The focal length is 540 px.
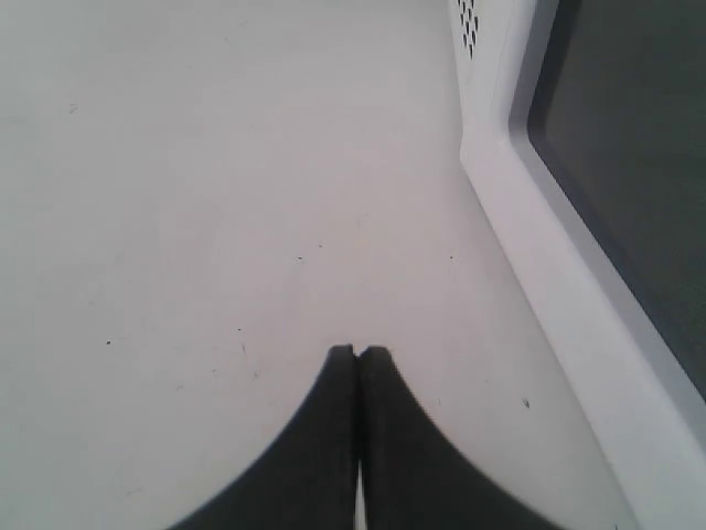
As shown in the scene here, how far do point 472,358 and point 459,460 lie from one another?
0.204 metres

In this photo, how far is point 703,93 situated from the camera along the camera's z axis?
0.593ft

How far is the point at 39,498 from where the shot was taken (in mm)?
224

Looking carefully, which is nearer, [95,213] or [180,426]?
[180,426]

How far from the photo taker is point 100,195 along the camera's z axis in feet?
1.195

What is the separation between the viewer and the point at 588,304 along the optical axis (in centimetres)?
22.9

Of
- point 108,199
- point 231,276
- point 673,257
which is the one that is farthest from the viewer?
point 108,199

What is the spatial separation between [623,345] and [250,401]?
16.1 centimetres

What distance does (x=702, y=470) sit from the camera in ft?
0.564

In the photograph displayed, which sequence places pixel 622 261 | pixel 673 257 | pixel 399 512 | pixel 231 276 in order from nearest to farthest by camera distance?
pixel 399 512, pixel 673 257, pixel 622 261, pixel 231 276

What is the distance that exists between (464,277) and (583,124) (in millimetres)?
104

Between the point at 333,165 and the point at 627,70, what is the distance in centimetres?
21.3

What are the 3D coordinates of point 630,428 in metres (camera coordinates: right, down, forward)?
(0.108, 0.073, 0.212)

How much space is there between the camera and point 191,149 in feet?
1.328

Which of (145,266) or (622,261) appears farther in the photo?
(145,266)

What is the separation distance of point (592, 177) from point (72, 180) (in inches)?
12.88

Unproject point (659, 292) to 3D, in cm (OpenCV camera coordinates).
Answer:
(11.7, 1.9, 20.8)

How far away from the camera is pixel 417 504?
0.209 feet

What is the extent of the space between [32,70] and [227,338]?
367mm

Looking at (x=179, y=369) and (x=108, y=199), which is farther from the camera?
(x=108, y=199)

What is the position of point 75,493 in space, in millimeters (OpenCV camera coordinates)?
(-113, 104, 225)

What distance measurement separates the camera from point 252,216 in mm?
350

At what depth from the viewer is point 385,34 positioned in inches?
21.38
